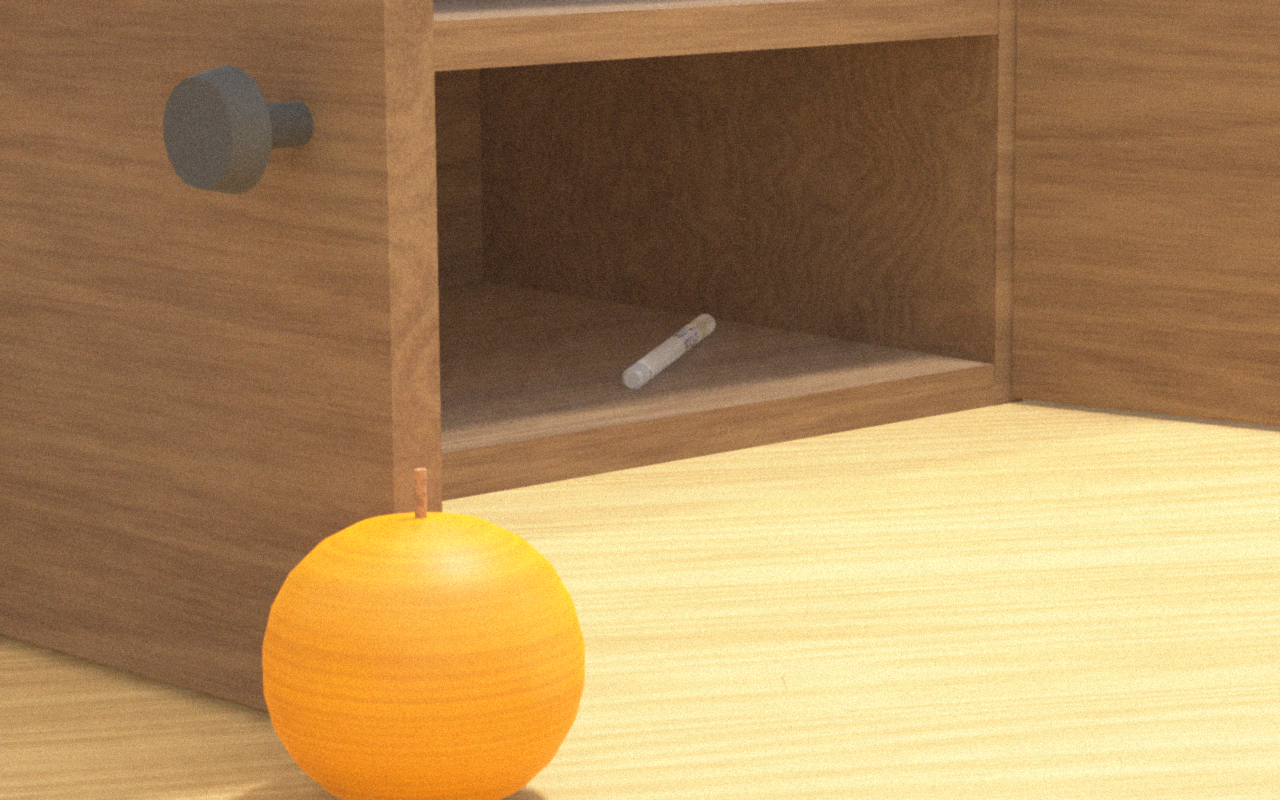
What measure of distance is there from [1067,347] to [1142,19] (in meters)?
0.118

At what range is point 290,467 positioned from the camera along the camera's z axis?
0.720 metres

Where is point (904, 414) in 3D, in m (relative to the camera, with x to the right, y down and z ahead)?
(0.092, 0.005, 1.109)

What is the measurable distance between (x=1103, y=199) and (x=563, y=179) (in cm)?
27.7

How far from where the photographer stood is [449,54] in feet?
3.155

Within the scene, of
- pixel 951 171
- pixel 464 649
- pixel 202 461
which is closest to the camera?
pixel 464 649

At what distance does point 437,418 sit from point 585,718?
0.278 feet

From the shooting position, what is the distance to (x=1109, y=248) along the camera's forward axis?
1.110 meters

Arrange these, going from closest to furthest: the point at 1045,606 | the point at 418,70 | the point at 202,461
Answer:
the point at 418,70 → the point at 202,461 → the point at 1045,606

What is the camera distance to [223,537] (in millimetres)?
741

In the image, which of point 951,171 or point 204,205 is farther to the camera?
point 951,171

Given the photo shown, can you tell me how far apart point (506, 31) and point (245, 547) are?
0.285 meters

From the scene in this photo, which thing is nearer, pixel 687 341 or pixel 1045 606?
pixel 1045 606

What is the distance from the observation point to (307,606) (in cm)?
64.7

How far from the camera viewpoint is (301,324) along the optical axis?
0.711m

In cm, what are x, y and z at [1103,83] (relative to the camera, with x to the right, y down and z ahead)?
(15.9, -10.9, 110.3)

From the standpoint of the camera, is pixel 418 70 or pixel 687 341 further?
pixel 687 341

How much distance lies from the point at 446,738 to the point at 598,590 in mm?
229

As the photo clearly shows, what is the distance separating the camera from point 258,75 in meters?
0.710

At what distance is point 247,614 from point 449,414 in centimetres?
31.1

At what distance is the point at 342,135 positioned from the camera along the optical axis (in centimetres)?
69.3

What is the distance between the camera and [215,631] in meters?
0.748

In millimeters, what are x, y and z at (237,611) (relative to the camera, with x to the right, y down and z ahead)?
(-93, 49, 741)
